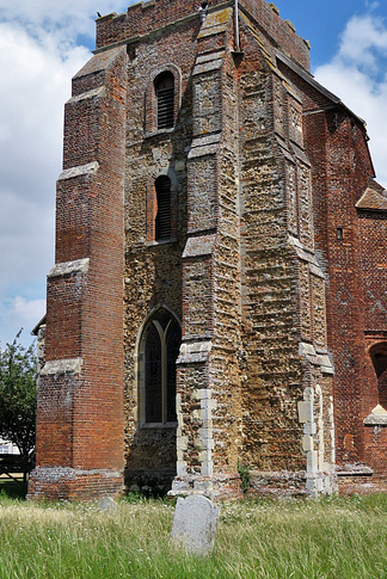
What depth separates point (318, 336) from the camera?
55.7 ft

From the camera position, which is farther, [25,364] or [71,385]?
[25,364]

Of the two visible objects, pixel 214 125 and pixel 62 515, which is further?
pixel 214 125

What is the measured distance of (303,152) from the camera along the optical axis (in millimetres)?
18625

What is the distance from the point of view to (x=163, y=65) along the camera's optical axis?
751 inches

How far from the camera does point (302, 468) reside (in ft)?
49.6

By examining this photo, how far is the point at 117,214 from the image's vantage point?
18.3 m

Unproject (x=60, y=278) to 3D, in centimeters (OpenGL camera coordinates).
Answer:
(-313, 25, -1695)

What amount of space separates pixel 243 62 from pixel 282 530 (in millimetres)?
12448

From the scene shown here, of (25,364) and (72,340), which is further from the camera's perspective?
(25,364)

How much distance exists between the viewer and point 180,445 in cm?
1494

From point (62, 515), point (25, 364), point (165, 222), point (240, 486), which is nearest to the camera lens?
point (62, 515)

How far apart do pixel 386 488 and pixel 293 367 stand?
178 inches

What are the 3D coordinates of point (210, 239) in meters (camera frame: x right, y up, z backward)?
(0.39, 1.12, -15.92)

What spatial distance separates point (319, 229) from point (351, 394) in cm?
433

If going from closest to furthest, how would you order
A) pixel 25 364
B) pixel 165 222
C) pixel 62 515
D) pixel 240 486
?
pixel 62 515 → pixel 240 486 → pixel 165 222 → pixel 25 364

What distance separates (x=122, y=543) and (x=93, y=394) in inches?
326

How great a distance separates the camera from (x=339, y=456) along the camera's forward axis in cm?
1746

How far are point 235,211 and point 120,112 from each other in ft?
15.1

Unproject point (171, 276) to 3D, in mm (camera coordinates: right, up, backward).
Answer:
(-541, 324, -17614)

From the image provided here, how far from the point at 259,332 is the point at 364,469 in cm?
440

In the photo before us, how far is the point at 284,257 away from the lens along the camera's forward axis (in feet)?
53.3

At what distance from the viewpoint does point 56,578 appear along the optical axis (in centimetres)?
716
